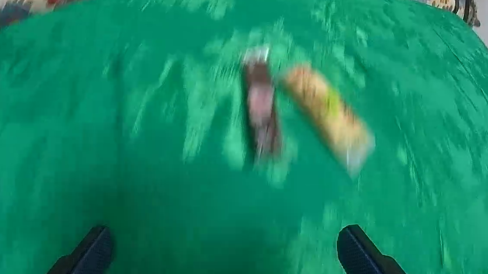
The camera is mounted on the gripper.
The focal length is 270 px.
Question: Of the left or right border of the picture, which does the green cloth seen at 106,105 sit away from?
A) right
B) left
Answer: A

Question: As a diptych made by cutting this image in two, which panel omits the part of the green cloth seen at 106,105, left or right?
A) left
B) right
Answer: B

